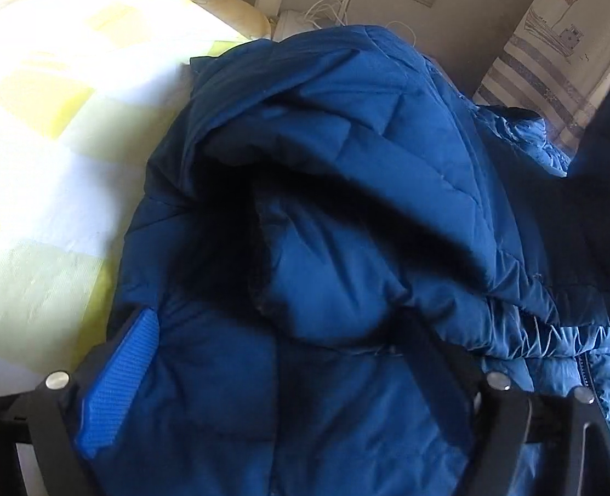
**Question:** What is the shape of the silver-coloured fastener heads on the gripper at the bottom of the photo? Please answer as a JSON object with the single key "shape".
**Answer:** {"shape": "round"}

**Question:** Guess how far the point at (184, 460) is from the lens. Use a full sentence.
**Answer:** From the lens, the point at (184, 460) is about 0.085 m away.

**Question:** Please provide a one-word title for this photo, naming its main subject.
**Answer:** Jacket

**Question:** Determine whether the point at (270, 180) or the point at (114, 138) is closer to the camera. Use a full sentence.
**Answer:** In this photo, of the point at (270, 180) and the point at (114, 138), the one closer to the camera is the point at (270, 180).

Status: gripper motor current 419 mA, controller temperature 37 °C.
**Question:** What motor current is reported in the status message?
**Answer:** The reported gripper motor current is 419 mA.

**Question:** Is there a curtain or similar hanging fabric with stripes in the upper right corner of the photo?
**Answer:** Yes, a light fabric with darker stripes is visible in the upper right corner.

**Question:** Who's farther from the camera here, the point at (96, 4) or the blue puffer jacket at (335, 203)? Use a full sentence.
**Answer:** Seen from the camera, of the point at (96, 4) and the blue puffer jacket at (335, 203) the further one is the point at (96, 4).

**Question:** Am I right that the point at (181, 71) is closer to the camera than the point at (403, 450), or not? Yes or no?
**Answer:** no

